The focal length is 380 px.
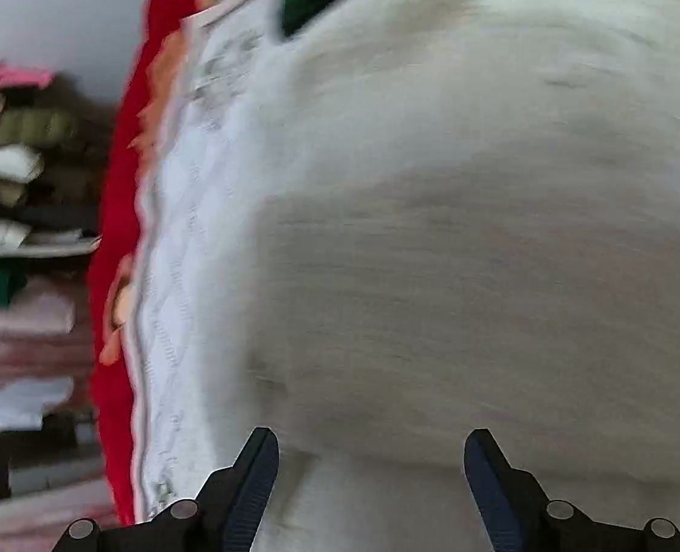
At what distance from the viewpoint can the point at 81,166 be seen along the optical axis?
1.507 meters

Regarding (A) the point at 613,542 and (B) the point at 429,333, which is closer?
(A) the point at 613,542

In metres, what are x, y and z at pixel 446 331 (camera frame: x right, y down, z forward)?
(0.040, 0.020, 0.138)

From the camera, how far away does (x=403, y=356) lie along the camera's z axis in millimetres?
148

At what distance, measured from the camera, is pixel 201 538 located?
61 mm

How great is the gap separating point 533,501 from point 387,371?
0.090 m

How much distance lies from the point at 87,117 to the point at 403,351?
6.475 ft

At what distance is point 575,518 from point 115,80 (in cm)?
185.5

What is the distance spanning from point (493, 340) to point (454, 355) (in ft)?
0.054

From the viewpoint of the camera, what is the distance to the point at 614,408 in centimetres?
9.3

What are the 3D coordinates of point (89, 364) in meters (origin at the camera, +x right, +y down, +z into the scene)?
(-1.136, 0.338, 1.390)

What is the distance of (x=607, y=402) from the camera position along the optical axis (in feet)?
0.312

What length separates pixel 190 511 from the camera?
0.068m

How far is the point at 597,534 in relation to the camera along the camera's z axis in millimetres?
49

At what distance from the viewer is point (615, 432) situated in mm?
91

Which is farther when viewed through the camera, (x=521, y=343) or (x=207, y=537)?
(x=521, y=343)

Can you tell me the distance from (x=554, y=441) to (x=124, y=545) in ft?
0.430

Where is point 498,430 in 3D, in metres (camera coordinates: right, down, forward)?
(0.056, 0.054, 0.117)

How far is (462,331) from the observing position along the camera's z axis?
134mm
